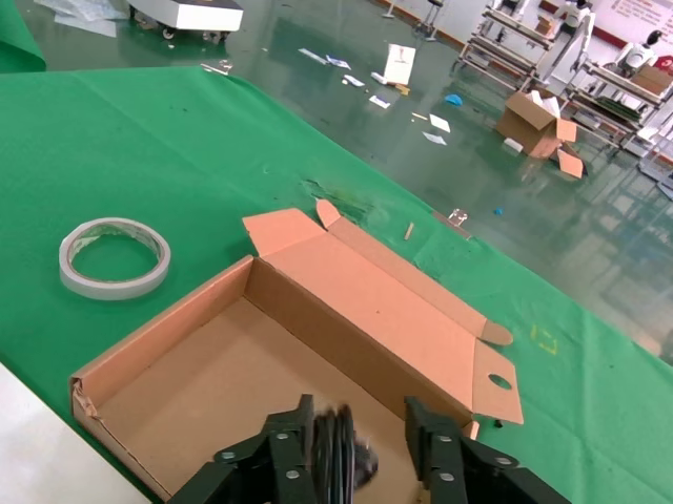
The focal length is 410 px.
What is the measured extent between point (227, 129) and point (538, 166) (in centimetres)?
394.8

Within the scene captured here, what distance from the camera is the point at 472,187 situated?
2942 mm

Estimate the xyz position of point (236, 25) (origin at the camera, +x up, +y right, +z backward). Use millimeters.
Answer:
(1566, -701, -2790)

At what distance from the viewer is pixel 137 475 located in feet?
0.851

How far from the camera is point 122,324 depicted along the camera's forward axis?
336 mm

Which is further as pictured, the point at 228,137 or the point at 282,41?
the point at 282,41

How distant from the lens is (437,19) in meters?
6.195

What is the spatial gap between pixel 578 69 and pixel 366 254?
6.434 m

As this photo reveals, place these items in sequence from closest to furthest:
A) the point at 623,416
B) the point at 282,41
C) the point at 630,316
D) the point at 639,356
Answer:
the point at 623,416 < the point at 639,356 < the point at 630,316 < the point at 282,41

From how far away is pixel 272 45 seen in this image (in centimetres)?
344.4

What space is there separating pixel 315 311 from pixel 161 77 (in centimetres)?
53.4

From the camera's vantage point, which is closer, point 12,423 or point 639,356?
point 12,423

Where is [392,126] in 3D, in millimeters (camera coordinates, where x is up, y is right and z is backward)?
(993, 417, -3187)

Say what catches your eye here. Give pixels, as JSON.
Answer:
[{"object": "black power cord", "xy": [339, 455]}]

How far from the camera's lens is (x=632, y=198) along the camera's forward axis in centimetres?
443.8

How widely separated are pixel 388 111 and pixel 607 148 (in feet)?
12.934

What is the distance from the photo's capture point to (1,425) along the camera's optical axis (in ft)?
0.828

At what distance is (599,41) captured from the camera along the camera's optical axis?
570.1 cm
